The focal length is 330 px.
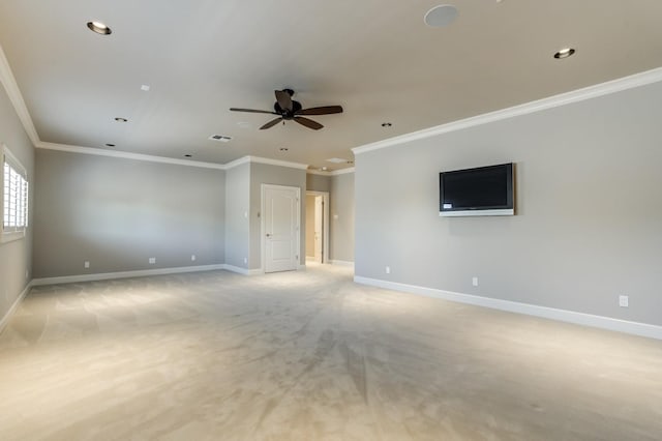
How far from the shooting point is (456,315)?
4.44 metres

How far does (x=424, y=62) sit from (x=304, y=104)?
1.69 m

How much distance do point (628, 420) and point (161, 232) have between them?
842 cm

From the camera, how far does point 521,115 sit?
14.8 feet

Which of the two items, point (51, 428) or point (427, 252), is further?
point (427, 252)

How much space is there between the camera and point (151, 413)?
2.12m

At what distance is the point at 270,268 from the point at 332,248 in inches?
95.2

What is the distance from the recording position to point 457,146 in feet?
17.2

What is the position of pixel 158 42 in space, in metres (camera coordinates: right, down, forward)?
(-1.57, -1.61, 2.97)

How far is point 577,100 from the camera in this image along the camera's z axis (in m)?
4.05

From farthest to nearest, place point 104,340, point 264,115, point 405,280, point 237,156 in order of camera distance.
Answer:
point 237,156 → point 405,280 → point 264,115 → point 104,340

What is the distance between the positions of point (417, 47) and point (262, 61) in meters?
1.51

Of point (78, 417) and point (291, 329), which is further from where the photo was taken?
point (291, 329)

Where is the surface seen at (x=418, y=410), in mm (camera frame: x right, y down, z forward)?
(584, 1269, 2184)

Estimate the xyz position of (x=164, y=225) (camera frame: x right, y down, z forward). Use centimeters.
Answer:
(-405, 11, 796)

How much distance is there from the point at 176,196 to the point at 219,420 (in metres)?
7.11

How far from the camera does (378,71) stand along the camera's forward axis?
11.5ft

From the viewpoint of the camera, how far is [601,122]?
153 inches

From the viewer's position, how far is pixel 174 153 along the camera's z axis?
751 cm

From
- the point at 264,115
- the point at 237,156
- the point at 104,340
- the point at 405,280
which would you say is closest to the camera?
the point at 104,340

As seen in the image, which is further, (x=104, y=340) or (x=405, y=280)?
(x=405, y=280)

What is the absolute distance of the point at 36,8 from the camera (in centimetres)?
251

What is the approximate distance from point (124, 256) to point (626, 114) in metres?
9.06
